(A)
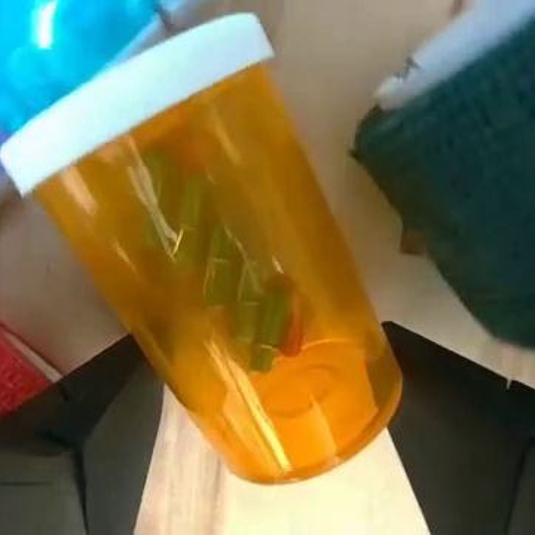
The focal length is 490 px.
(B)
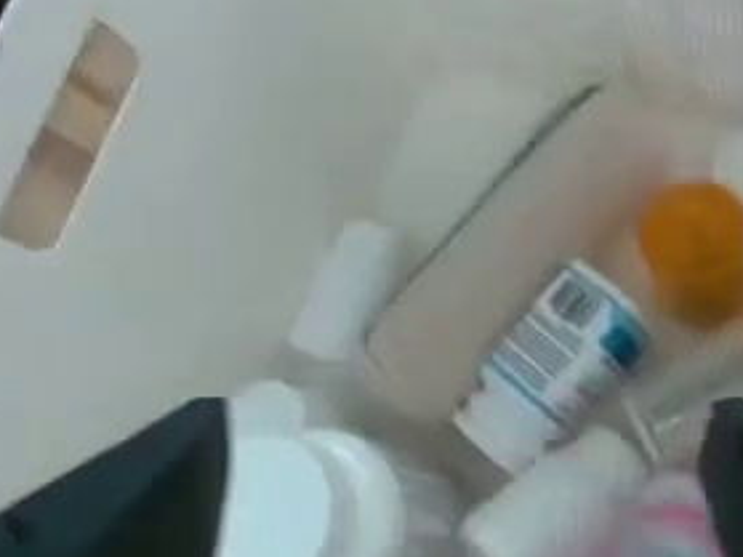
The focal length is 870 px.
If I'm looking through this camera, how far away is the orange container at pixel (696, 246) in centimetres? About 32.6 cm.
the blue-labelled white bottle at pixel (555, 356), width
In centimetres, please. About 4.5 cm.
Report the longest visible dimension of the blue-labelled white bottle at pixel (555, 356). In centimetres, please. About 8.1 cm.
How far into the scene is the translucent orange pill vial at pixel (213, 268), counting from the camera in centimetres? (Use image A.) About 7.7 cm.
